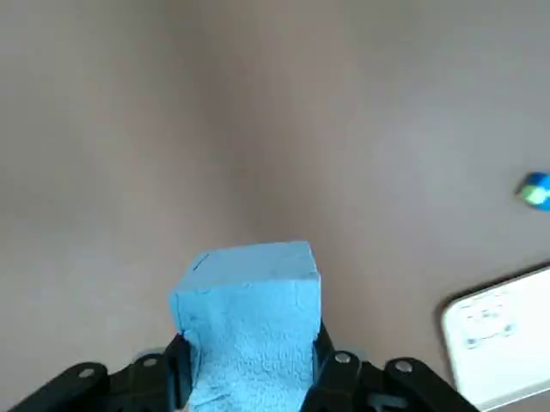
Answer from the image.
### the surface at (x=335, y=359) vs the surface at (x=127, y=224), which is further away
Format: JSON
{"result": "surface at (x=127, y=224)"}

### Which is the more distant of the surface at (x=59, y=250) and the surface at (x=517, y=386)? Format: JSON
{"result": "surface at (x=517, y=386)"}

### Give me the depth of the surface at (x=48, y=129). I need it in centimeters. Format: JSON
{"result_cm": 39.9}

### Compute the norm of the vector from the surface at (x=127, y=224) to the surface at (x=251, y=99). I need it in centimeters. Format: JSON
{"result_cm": 22.8}

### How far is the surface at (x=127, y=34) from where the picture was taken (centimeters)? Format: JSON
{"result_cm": 38.3}

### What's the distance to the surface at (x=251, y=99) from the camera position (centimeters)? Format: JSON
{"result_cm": 41.2}

